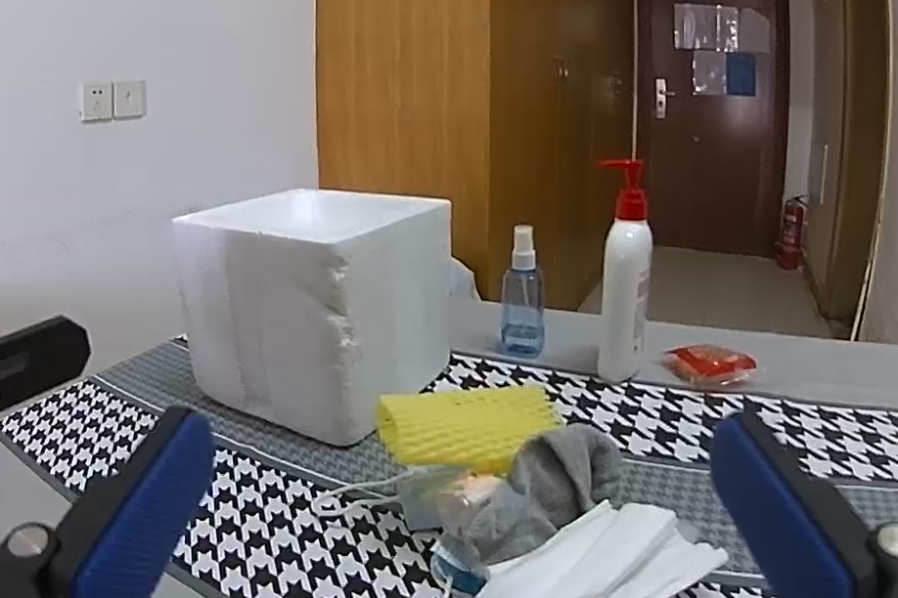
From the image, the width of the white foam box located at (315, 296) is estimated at 9.0in.
